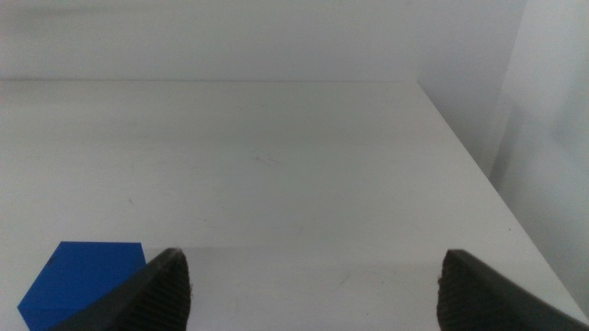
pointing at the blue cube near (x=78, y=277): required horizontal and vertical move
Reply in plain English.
Lining the jaws up with the blue cube near (x=78, y=277) requires a translation of 13.1 cm left and 7.3 cm down.
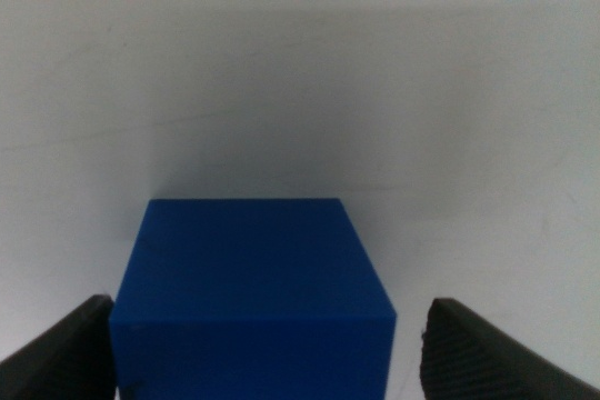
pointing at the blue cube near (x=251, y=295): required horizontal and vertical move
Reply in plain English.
Lining the jaws up with the blue cube near (x=251, y=295) requires a translation of 0.5 cm left and 1.7 cm up.
